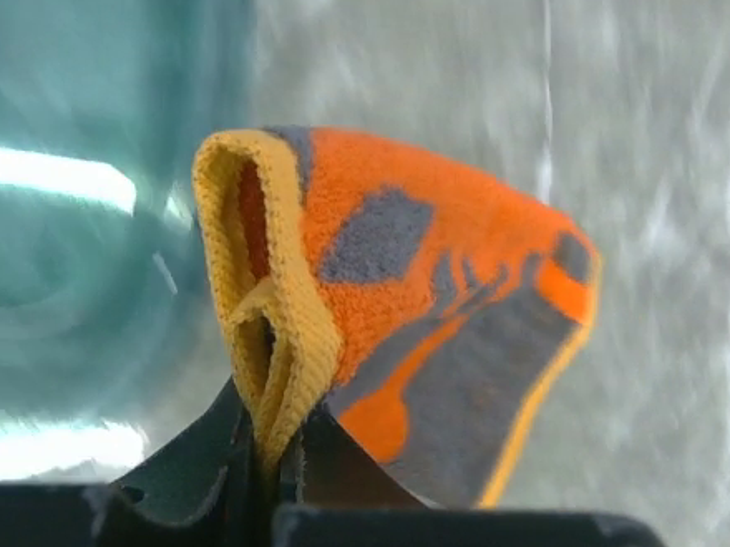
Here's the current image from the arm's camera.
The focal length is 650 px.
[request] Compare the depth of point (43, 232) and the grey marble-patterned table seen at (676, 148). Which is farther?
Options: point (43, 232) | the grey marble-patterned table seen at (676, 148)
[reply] the grey marble-patterned table seen at (676, 148)
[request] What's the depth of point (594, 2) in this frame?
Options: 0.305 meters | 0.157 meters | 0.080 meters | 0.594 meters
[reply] 0.305 meters
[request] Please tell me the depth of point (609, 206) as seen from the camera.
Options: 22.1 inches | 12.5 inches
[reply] 12.5 inches
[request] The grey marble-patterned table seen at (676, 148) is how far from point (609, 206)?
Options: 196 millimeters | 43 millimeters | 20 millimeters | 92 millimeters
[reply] 43 millimeters
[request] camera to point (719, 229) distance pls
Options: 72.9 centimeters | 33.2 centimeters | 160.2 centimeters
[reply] 33.2 centimeters
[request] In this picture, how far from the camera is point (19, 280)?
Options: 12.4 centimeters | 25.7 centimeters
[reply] 25.7 centimeters
